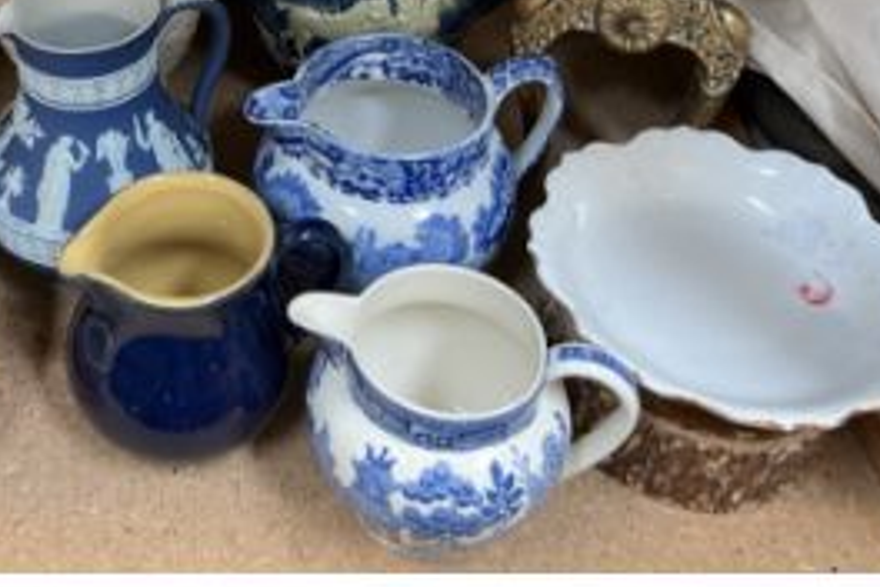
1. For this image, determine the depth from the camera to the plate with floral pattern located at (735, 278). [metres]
1.060 m.
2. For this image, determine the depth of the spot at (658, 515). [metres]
1.002 m.
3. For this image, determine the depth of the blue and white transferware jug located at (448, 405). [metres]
1.006 m.
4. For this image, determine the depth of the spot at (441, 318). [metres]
1.018 m.
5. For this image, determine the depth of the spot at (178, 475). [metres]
1.013 m.
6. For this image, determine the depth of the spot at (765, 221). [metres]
1.082 m.
